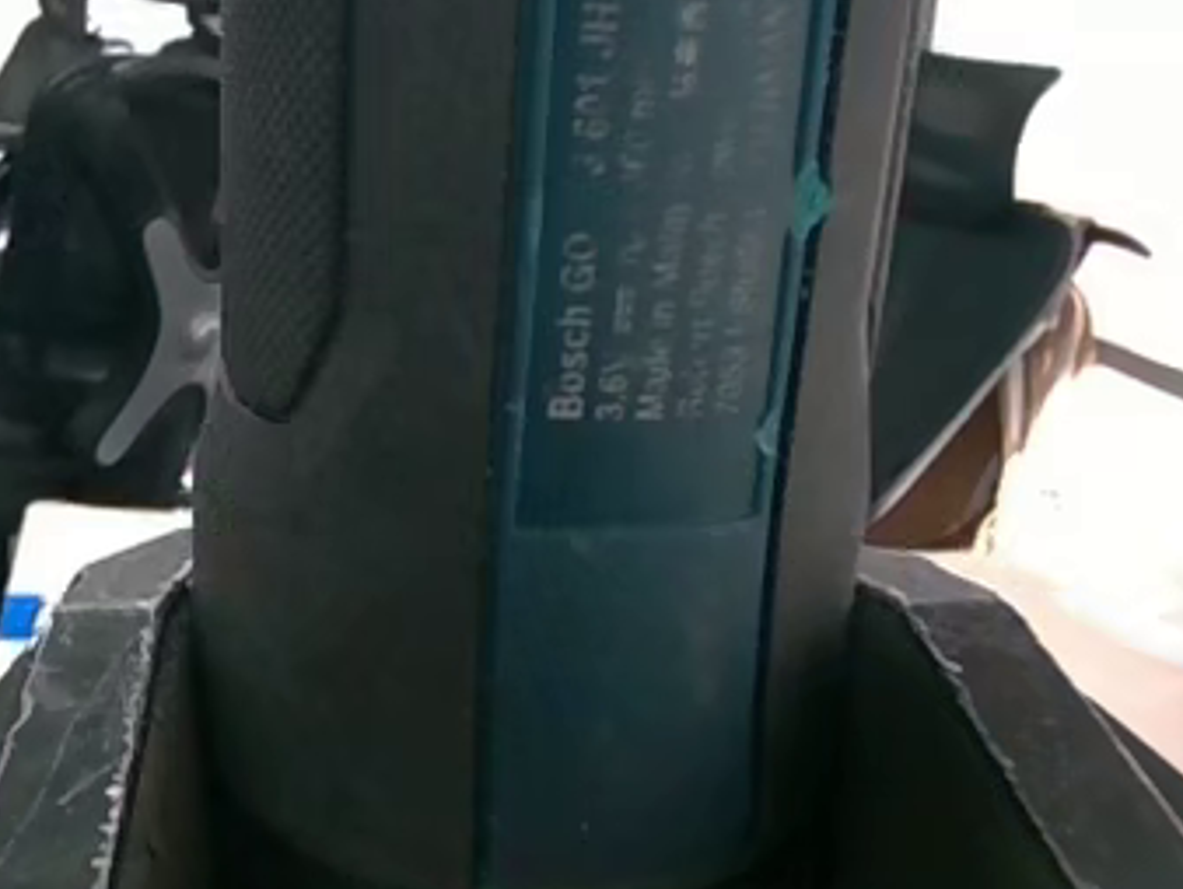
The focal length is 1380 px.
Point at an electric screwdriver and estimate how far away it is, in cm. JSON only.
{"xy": [579, 1], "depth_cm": 5.8}
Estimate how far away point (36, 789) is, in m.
0.063
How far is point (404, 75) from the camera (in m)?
0.060
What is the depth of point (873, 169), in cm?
6.4
